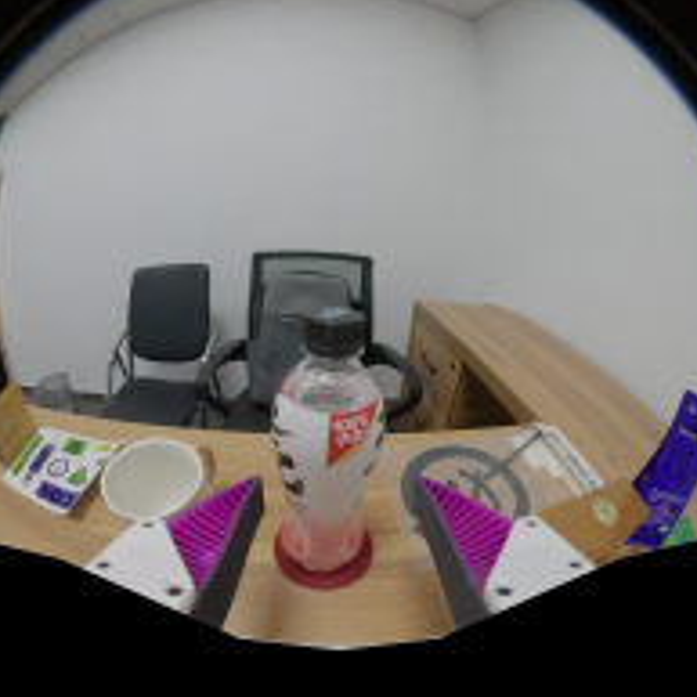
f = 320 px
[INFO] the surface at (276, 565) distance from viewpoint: 22cm
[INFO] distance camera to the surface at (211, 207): 121cm
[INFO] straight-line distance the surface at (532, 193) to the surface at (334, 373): 130cm
